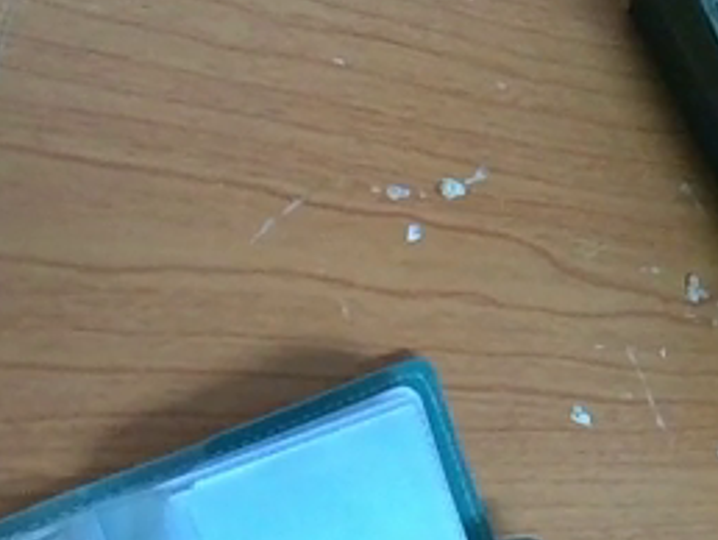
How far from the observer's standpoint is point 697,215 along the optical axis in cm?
30.0

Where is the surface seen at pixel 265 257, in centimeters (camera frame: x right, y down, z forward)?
(-1.8, -0.2, 20.8)

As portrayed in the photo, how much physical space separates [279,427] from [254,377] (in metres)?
0.012

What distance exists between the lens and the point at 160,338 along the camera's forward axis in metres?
0.190

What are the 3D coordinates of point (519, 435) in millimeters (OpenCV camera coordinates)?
(34, 36, 242)

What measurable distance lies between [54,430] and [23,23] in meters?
0.071

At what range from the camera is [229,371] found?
19.8 centimetres

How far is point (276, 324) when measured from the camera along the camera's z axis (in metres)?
0.207

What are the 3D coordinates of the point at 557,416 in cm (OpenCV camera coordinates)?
(4.3, 3.3, 25.1)

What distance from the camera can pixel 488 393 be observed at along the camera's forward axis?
239 millimetres

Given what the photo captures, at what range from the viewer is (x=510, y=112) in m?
0.262

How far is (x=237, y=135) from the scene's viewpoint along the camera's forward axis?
21.1cm

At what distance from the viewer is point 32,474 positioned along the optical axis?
0.553 feet

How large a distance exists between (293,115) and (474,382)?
0.068 metres

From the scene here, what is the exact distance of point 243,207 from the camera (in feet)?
0.682

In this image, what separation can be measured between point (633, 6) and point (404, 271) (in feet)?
0.360

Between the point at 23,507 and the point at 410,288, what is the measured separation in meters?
0.096
